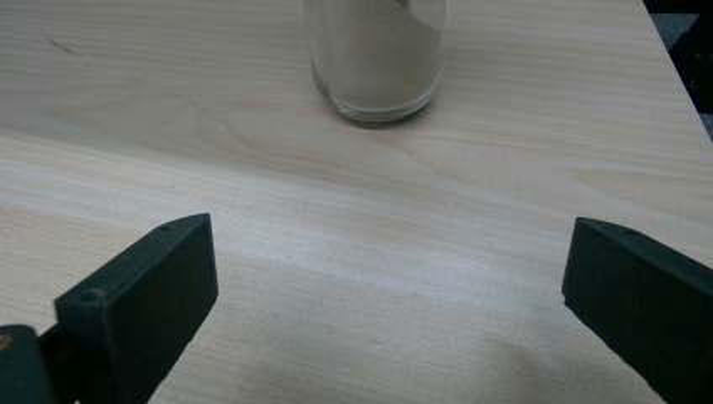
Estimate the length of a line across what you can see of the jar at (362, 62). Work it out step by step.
True size ≈ 7.6 cm
Edge pixels: (311, 62), (443, 62)
Size in pixels = 443 − 311 = 132 px
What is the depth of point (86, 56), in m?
0.277
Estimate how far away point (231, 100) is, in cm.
24.0
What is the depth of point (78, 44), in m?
0.287
